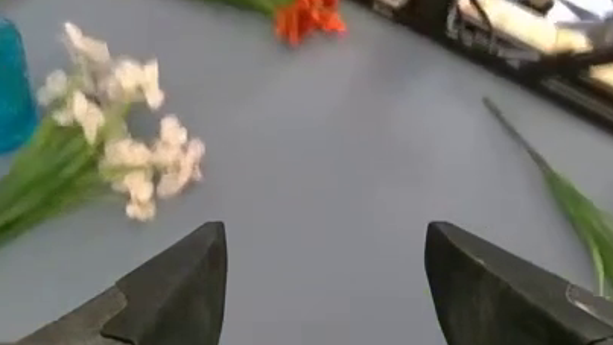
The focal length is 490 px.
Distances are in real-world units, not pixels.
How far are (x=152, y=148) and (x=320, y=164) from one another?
0.476ft

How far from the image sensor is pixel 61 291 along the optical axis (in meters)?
0.311

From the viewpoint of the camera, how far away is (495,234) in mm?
447

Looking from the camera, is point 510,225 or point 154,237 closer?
point 154,237

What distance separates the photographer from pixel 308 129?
46.0 cm

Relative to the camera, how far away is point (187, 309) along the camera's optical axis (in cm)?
7.6

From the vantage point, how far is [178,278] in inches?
2.99

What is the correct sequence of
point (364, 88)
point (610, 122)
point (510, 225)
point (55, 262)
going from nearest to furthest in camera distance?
1. point (55, 262)
2. point (510, 225)
3. point (364, 88)
4. point (610, 122)

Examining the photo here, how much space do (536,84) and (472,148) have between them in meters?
0.158

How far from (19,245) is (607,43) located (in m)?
0.609

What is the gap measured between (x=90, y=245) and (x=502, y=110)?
454 millimetres

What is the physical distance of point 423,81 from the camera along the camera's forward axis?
0.557 metres

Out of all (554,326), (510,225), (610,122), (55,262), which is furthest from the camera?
(610,122)

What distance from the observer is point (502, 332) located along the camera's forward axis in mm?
78

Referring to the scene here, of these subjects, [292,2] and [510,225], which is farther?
[292,2]

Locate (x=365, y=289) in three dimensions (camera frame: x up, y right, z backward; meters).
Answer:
(-0.088, 0.044, -0.377)

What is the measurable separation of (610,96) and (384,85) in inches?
11.79

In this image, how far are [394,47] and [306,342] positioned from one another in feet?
1.221

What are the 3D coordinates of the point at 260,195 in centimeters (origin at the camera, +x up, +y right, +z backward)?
(-1.8, -3.8, -40.2)

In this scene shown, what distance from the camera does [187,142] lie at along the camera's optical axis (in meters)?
0.410

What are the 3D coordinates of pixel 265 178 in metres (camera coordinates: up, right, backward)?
(-0.005, -0.035, -0.412)

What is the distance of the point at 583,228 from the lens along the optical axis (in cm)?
46.8
